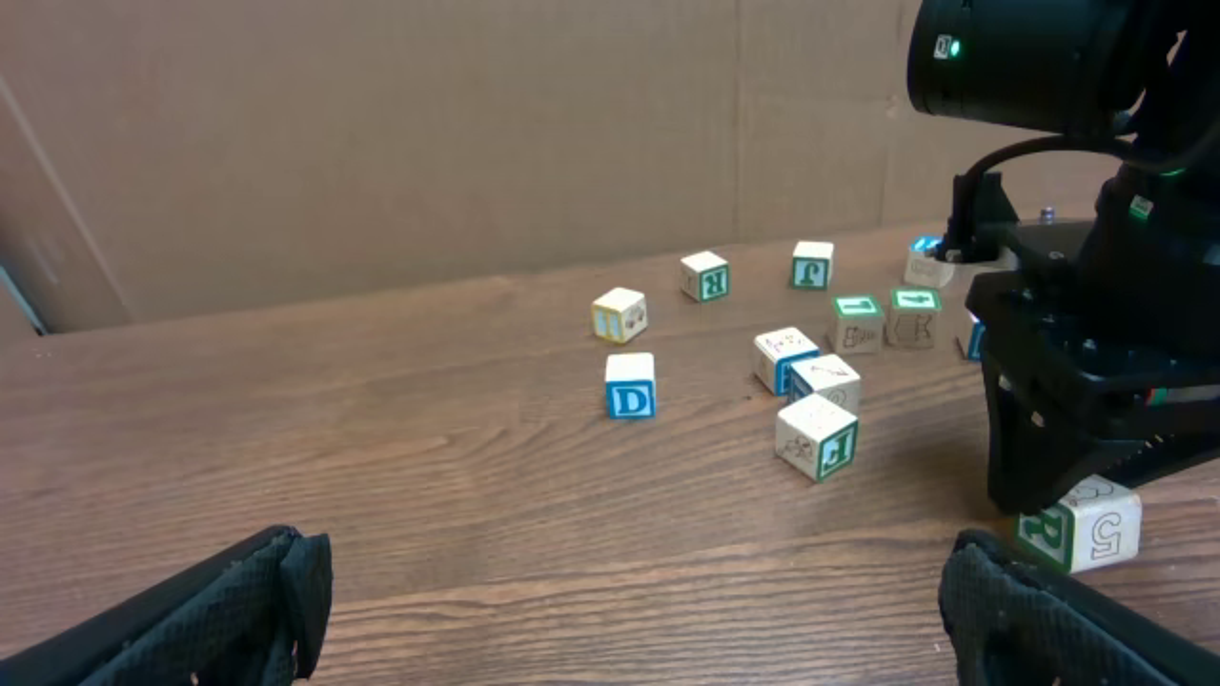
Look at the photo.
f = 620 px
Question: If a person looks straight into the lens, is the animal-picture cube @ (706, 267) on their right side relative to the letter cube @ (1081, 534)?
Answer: yes

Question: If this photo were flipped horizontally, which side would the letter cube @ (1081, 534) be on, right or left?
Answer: left

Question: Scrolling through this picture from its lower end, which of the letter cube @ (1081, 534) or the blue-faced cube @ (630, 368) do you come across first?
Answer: the letter cube

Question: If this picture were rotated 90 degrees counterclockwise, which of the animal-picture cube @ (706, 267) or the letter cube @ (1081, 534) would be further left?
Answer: the animal-picture cube

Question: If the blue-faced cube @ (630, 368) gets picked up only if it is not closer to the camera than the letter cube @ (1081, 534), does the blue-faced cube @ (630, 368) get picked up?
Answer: yes

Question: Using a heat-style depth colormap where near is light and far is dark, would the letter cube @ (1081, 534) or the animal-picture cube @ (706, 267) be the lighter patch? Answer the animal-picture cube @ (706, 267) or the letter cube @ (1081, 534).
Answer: the letter cube

